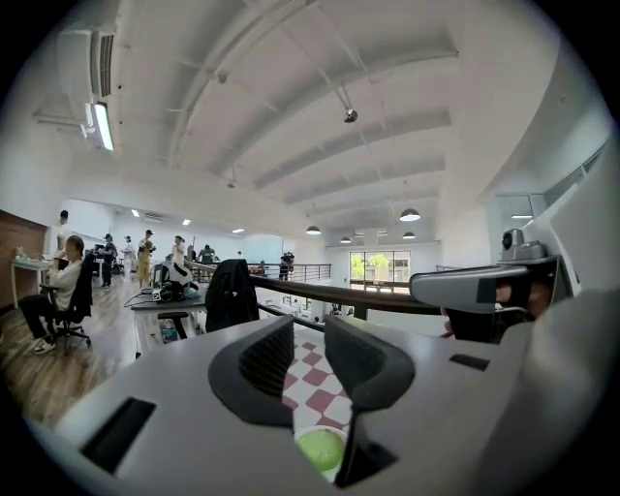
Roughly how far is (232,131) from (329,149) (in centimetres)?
220.8

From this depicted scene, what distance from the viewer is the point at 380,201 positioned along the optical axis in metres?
4.837

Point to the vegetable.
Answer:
(320, 449)

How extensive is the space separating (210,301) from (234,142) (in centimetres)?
341.7

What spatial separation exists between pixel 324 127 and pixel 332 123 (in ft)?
0.640

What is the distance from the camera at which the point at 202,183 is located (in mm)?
3461

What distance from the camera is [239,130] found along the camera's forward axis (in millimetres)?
2360

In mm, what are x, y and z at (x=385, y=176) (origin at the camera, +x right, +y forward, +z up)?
(2245, 3813, 2078)

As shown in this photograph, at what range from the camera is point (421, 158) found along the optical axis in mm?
2881

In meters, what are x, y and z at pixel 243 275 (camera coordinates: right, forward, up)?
(-0.405, 0.851, -0.178)

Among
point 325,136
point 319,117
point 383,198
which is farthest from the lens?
point 383,198

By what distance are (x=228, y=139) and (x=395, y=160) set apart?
4.069 meters

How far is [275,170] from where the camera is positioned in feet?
12.974

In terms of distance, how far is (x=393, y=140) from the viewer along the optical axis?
8.398 ft

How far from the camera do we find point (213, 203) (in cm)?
379.0

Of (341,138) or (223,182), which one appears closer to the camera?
(341,138)

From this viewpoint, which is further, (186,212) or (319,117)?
(186,212)

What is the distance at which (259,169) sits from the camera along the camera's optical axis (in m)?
3.818
